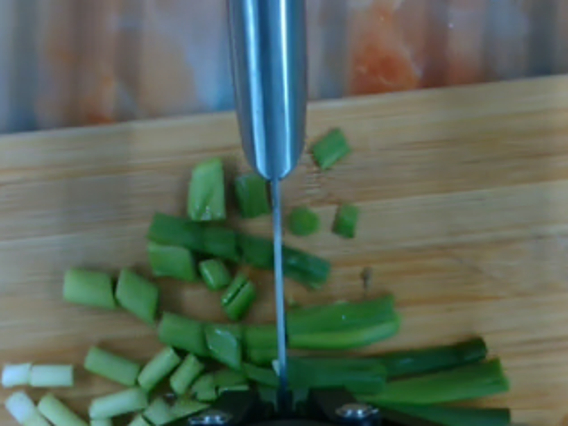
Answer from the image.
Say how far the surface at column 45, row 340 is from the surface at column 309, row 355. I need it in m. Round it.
~0.10m

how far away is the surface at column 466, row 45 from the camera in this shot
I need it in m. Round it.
~0.31m

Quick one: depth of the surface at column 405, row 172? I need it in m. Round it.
~0.30m

